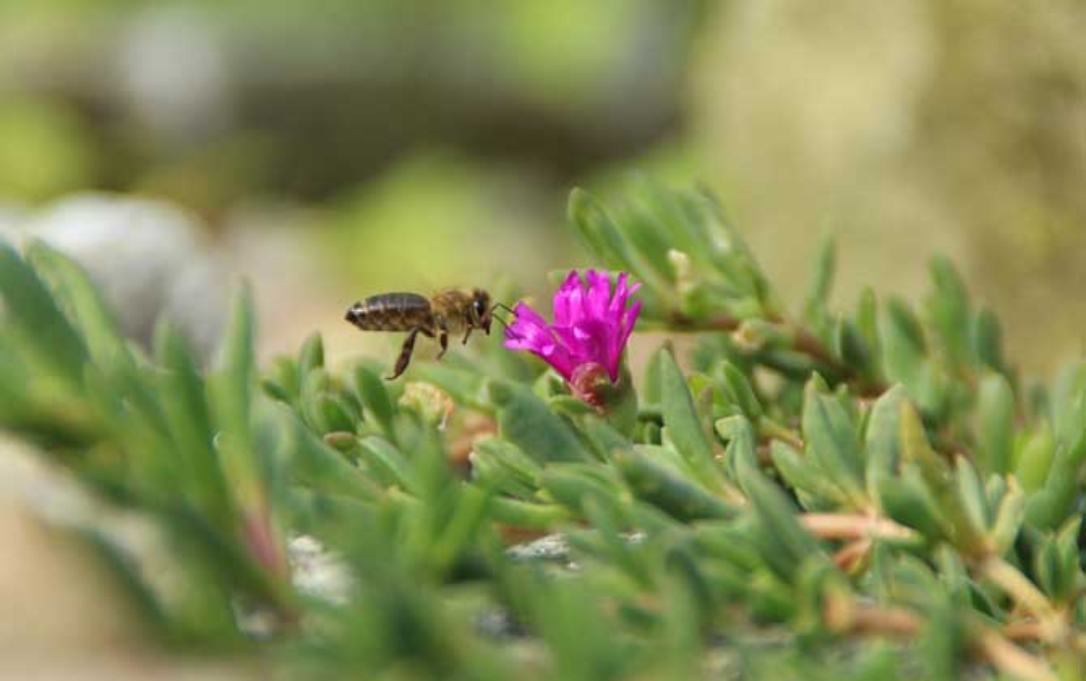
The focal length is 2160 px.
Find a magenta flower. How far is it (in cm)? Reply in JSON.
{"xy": [581, 329], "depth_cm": 17.5}
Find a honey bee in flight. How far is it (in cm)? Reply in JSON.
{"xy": [423, 318], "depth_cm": 21.2}
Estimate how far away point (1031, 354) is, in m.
0.295
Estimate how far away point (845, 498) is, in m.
0.166
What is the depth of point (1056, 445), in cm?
17.9
